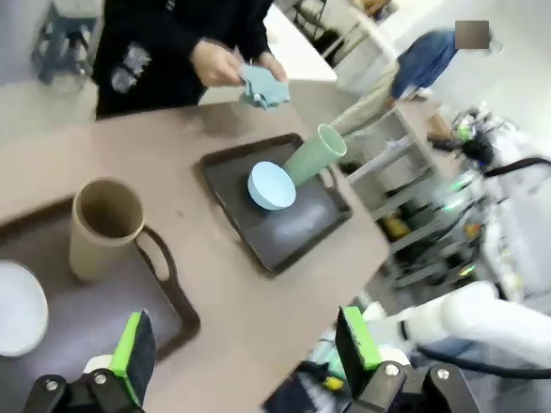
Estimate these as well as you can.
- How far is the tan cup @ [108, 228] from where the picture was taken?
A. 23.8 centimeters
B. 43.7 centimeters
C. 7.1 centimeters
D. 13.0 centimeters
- B
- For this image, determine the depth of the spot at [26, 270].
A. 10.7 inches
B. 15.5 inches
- B
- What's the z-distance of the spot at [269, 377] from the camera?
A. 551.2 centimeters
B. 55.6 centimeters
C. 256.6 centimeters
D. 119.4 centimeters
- B
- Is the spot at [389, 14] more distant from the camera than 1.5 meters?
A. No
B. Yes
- B
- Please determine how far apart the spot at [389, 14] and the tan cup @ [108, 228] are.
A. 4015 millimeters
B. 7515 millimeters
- A
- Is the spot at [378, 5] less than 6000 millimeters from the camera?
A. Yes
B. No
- A
